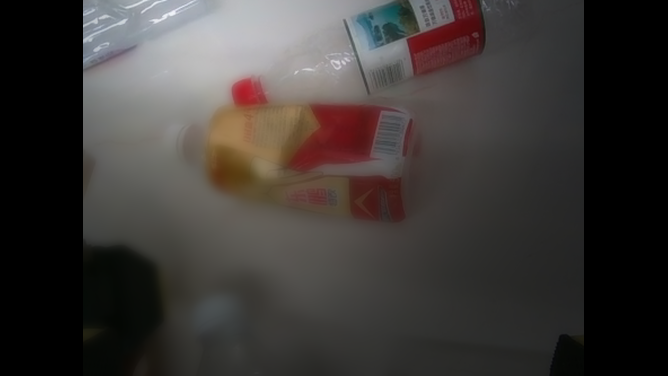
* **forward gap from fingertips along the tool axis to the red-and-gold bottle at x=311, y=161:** 7 inches.
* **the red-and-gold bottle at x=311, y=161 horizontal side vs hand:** Left.
